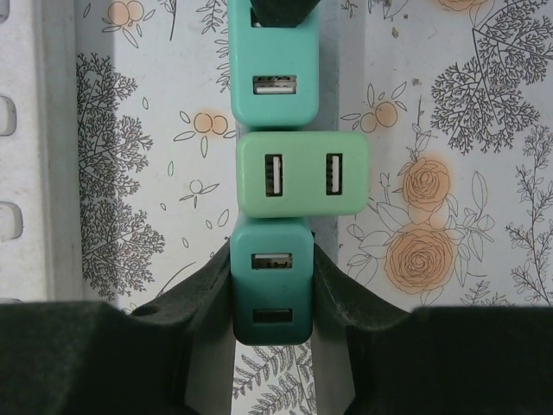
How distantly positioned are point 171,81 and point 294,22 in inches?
3.59

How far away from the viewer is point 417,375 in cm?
3.4

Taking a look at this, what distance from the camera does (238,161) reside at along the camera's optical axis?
9.9 cm

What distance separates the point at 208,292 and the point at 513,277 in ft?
0.609

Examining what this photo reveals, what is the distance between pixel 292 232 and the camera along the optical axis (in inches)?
4.07

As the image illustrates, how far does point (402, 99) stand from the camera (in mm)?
172

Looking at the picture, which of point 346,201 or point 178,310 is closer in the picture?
point 178,310

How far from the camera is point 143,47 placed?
159 millimetres

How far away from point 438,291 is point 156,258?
155 millimetres

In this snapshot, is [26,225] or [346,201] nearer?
[346,201]

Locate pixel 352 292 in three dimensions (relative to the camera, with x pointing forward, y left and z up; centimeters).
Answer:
(8.9, -1.9, -2.3)

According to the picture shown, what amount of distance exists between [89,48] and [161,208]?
0.081 meters

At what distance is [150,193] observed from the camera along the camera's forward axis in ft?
0.557

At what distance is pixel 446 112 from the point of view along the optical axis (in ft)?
0.572

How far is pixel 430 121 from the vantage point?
0.572 feet

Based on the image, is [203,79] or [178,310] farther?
[203,79]

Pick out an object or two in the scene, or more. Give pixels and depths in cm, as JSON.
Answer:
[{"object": "teal plug", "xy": [275, 82], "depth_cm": 9.6}]

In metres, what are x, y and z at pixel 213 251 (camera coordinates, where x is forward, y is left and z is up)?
(0.177, 0.033, -0.023)
